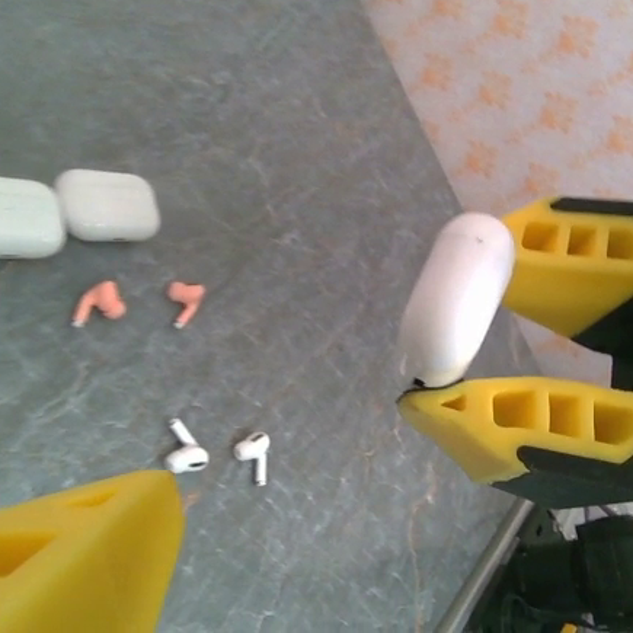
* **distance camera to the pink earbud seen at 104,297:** 326 millimetres
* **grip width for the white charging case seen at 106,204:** 55 millimetres
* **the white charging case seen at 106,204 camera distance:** 340 millimetres
